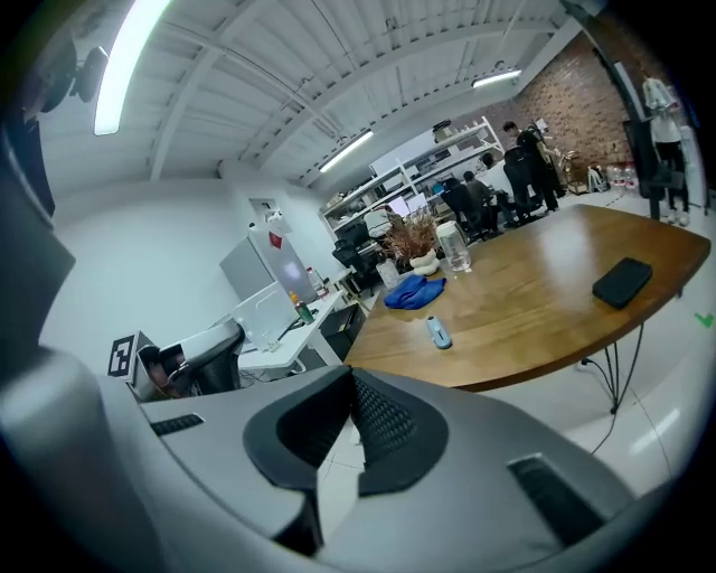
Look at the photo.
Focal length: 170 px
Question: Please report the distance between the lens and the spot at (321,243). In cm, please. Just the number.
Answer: 318.4

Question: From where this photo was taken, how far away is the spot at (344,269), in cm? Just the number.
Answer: 335.5

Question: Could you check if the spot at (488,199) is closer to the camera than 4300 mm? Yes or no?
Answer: yes

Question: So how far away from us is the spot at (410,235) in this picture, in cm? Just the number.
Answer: 55.1

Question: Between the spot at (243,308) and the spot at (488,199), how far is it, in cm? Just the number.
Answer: 311.7

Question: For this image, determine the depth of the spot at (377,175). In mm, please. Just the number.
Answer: 3584

